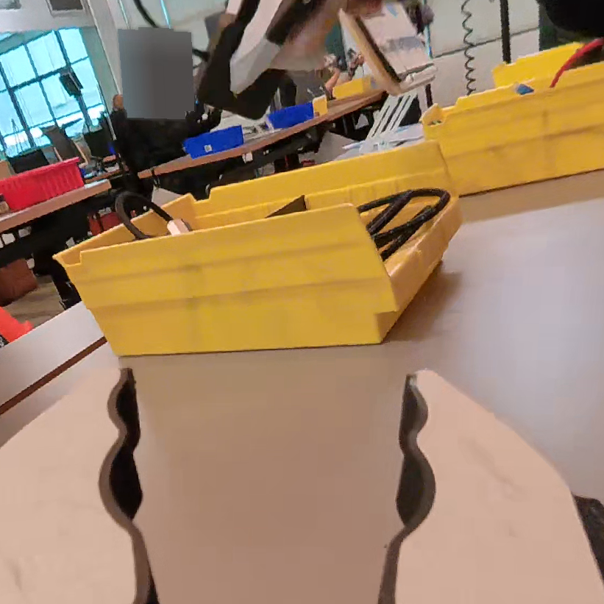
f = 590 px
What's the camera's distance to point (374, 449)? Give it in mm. Somewhere near 304 millimetres.
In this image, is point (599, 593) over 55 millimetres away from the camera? Yes
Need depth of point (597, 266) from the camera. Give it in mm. Somewhere near 473 millimetres.
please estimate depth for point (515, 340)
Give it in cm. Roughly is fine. It's 39 centimetres away.
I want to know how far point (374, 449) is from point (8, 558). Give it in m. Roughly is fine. Roughly 0.25 metres in a straight line.
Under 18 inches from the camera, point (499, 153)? No
